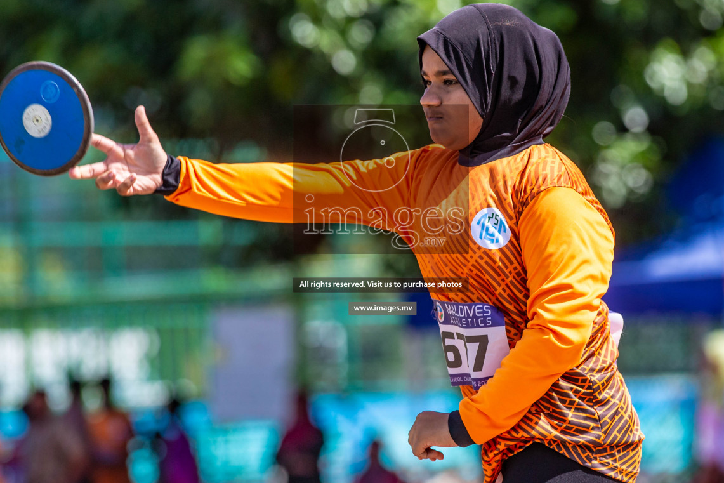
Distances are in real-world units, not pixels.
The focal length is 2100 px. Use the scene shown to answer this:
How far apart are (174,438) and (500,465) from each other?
1402cm

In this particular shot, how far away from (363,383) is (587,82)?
2010cm

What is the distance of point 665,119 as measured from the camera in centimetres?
1435

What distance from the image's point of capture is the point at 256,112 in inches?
530

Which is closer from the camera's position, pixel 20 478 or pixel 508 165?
pixel 508 165

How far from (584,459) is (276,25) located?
8588 millimetres

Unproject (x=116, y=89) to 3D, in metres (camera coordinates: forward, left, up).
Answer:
(13.70, 1.60, 0.99)

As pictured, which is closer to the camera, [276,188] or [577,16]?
[276,188]

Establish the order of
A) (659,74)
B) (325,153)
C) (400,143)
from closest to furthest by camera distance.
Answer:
(325,153) < (400,143) < (659,74)

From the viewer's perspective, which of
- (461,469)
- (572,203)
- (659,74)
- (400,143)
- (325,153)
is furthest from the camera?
(461,469)

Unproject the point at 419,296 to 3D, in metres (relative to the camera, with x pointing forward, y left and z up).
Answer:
(6.01, -0.16, -0.16)

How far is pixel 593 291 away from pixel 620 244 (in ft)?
35.3

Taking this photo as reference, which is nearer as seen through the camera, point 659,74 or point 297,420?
point 659,74

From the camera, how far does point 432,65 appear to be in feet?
15.8

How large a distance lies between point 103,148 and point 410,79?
742 centimetres

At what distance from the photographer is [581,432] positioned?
464 centimetres

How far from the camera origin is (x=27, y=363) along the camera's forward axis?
90.5 feet

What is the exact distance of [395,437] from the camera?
30247 millimetres

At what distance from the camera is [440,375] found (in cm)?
2948

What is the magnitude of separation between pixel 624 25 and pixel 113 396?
816cm

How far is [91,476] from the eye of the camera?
18227 millimetres

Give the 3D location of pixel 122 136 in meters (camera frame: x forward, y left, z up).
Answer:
(15.37, 1.76, 0.77)

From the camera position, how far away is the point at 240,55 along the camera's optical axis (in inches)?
486
